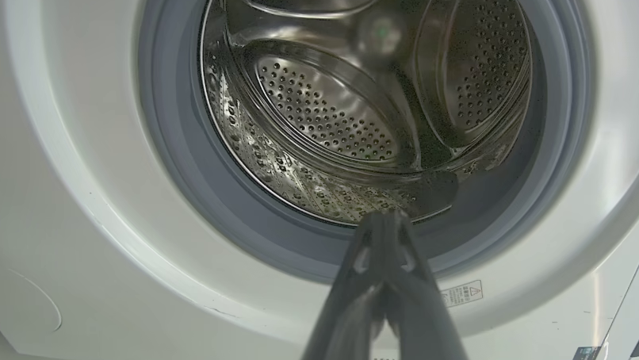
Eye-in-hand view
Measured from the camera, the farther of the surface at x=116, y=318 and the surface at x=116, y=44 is the surface at x=116, y=318.
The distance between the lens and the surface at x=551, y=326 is fourteen inches.
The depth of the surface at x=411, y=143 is twenty-nine inches.
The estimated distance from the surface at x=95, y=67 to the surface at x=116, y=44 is one inch.
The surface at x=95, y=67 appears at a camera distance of thirteen inches.
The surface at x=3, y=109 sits fourteen inches from the camera.
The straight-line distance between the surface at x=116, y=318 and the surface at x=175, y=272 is four inches.
